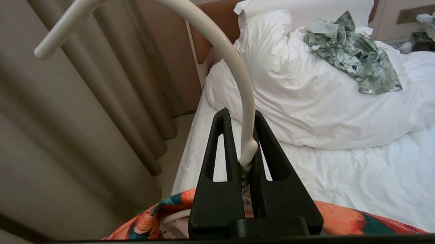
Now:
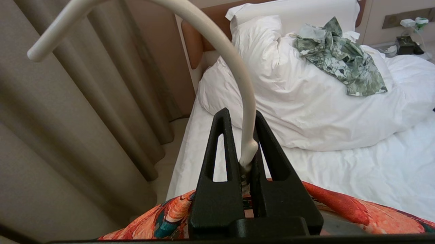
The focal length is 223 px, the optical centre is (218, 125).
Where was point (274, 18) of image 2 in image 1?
[284, 12]
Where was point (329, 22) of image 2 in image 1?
[342, 16]
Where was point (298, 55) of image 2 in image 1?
[308, 50]
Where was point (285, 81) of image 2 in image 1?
[295, 77]
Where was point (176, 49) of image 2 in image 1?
[183, 44]
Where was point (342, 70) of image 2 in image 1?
[354, 66]
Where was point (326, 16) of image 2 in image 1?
[339, 11]
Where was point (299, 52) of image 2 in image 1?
[310, 47]
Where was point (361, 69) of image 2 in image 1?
[375, 65]
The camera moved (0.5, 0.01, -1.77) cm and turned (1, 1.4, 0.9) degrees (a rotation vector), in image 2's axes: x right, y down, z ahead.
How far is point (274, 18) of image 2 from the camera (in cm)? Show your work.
In image 1: (284, 12)
Lens distortion: small
Corrected for the turn = (284, 12) rotated by (-1, -1.4, -0.9) degrees = (276, 17)
Disparity in x = 276 − 274 = 2 px, too small to triangulate
Depth ≈ 108.4 cm
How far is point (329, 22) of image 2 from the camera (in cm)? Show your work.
In image 1: (342, 16)
Lens distortion: small
Corrected for the turn = (342, 16) rotated by (-1, -1.4, -0.9) degrees = (332, 20)
Disparity in x = 332 − 329 = 3 px, too small to triangulate
Depth ≈ 100.6 cm
